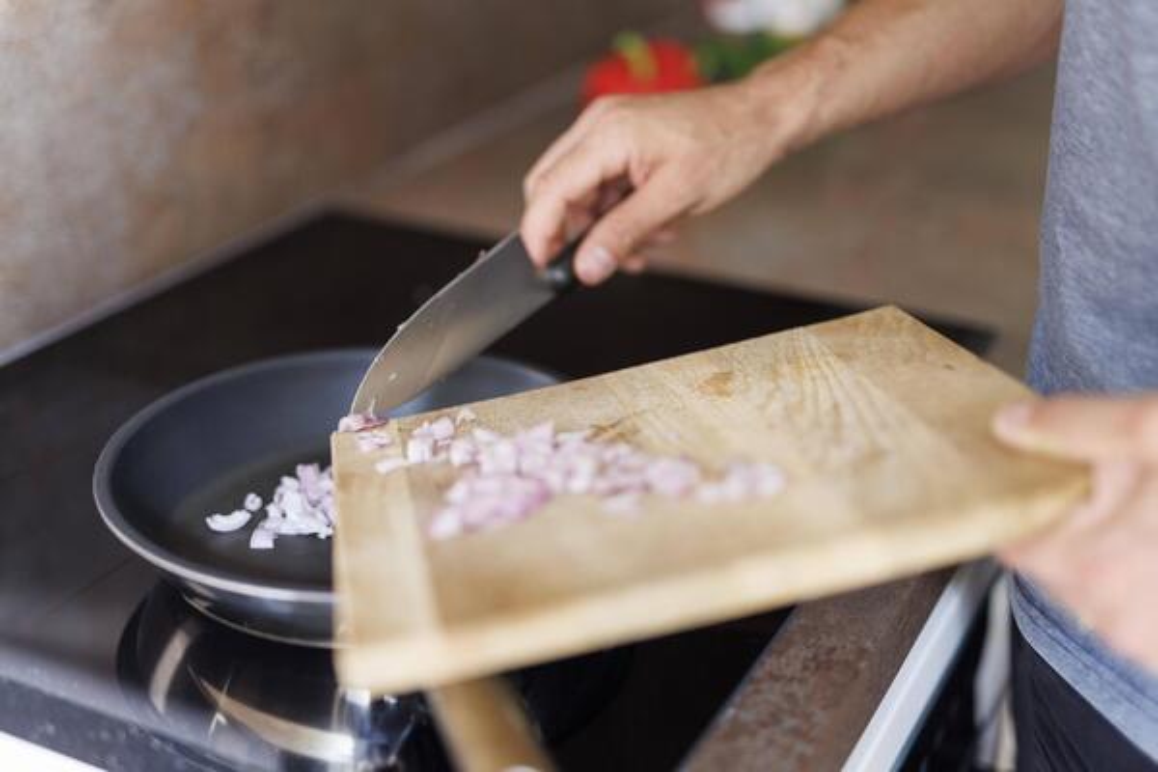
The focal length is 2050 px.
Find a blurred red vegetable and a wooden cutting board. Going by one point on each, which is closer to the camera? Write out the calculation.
Blurred red vegetable: pixel (641, 68), depth ≈ 171.3 cm
Wooden cutting board: pixel (670, 556), depth ≈ 86.4 cm
Depths: 86.4 < 171.3
Closer: wooden cutting board
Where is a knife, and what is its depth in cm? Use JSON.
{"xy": [462, 323], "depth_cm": 116.1}
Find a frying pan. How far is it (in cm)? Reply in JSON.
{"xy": [240, 462], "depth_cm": 118.4}
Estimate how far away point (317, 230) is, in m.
1.60
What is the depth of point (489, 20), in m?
1.83
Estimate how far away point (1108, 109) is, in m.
1.00
